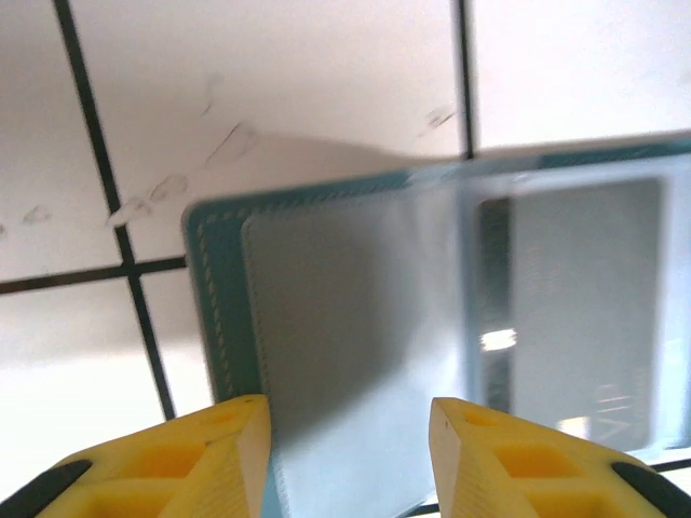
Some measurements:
(1) How far is pixel (82,348) from where the picture was taken, in cm? Don't use digits.
Solution: twelve centimetres
(2) camera to pixel (583,101) distance pls
Give it in cm. Don't use digits.
Solution: twelve centimetres
(3) What is the distance between the camera and pixel (130,81), in cm? Don't use digits.
Solution: eleven centimetres
